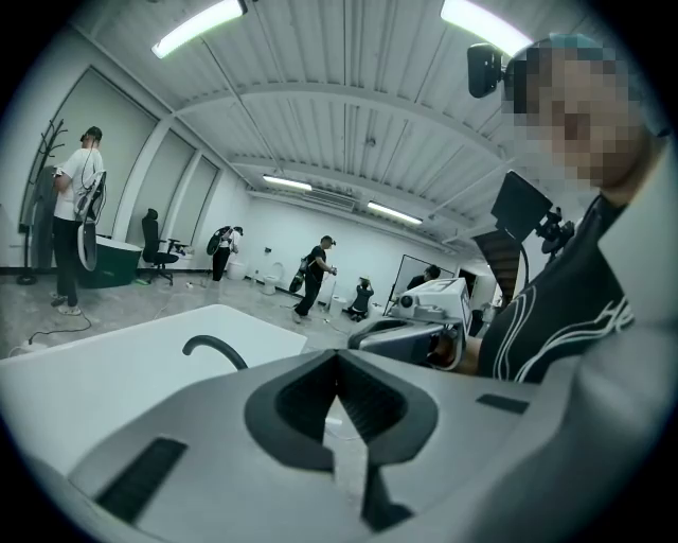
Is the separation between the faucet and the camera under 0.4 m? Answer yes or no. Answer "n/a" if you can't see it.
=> yes
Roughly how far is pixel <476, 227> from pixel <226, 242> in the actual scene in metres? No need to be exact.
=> 4.9
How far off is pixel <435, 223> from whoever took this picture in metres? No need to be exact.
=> 3.2
